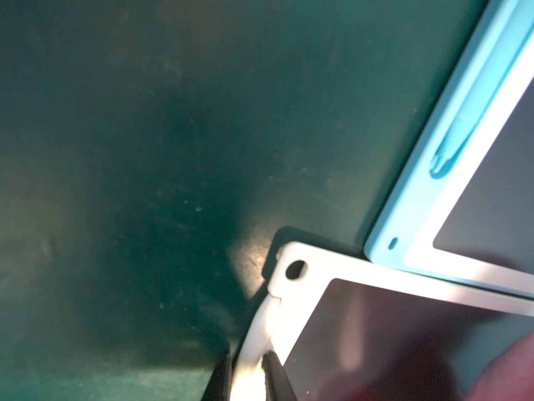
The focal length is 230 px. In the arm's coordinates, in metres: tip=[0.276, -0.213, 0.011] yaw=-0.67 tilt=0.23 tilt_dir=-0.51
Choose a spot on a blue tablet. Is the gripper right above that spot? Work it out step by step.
Blue tablet: pixel (412, 201)
Where the gripper would land: (250, 340)
Error right in the image ≈ 0.053 m
Error up in the image ≈ 0.055 m
Image right, in the arm's axes = (cos(yaw), sin(yaw)) = (cos(-0.67), sin(-0.67)) = (0.784, -0.621)
Image up, in the arm's axes = (-sin(yaw), cos(yaw)) = (0.621, 0.784)
Move = error right × image right + error up × image up = 0.053 × (0.784, -0.621) + 0.055 × (0.621, 0.784) = (0.076, 0.010) m
Target = tip + move = (0.276, -0.213) + (0.076, 0.010) = (0.352, -0.203) m
Length of the move = √(0.076² + 0.010²) = 0.077 m
Lined up (within 0.02 m)? 0.077 ≥ 0.02, so no
